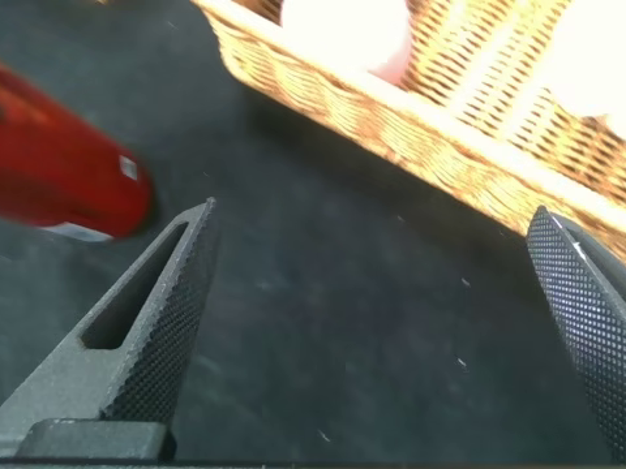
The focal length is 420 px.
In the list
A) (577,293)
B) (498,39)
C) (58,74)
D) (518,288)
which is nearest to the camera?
(577,293)

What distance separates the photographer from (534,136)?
0.217 metres

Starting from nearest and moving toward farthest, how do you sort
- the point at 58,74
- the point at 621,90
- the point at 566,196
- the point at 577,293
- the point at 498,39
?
the point at 577,293 < the point at 566,196 < the point at 621,90 < the point at 498,39 < the point at 58,74

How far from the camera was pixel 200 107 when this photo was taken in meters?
0.255

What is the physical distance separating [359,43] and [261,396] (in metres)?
0.177

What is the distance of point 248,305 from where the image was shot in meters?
0.226

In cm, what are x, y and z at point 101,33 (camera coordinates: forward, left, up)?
(27.7, 13.3, 12.7)

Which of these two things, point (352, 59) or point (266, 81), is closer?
point (352, 59)

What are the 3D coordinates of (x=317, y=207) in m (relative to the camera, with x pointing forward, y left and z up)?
(0.231, -0.003, 0.014)

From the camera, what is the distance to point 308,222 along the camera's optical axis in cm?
23.0

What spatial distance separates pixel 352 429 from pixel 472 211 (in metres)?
0.126

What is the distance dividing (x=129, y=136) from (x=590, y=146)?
0.258m

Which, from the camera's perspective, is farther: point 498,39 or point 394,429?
point 498,39

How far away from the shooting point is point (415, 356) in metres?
0.207

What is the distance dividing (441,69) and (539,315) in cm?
14.2

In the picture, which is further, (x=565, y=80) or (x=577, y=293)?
(x=565, y=80)

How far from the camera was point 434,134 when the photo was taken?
0.562 ft

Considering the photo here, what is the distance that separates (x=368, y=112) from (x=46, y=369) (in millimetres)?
159

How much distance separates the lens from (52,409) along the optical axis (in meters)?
0.069

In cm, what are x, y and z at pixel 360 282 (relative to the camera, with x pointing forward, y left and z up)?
(21.9, -2.5, -2.5)

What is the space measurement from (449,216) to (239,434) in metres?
0.154

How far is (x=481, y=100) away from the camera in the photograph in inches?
8.90

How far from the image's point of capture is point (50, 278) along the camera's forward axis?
0.812ft
